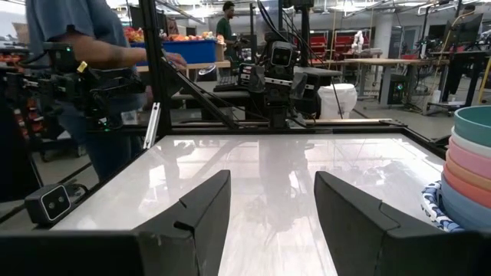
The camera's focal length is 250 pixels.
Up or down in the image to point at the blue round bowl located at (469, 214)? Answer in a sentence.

Head down to aim at the blue round bowl located at (469, 214).

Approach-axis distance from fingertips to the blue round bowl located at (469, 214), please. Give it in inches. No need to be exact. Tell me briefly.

5 inches in the pointing direction.

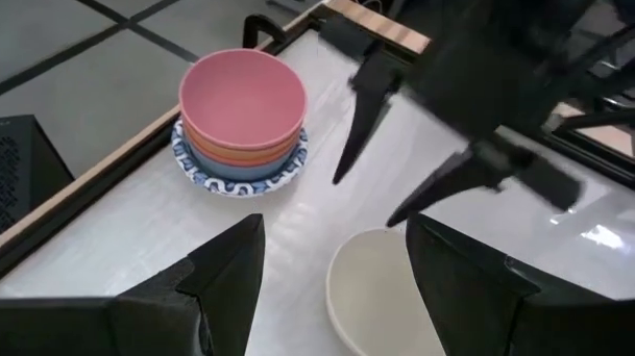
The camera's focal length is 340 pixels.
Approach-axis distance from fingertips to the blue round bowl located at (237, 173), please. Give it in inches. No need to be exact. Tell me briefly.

12 inches in the pointing direction.

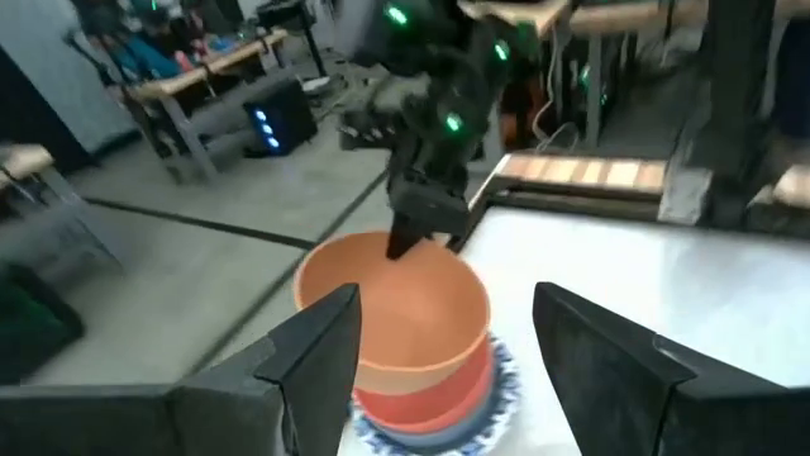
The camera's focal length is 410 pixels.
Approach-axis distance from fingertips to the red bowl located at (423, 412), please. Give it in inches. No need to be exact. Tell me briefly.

8 inches in the pointing direction.

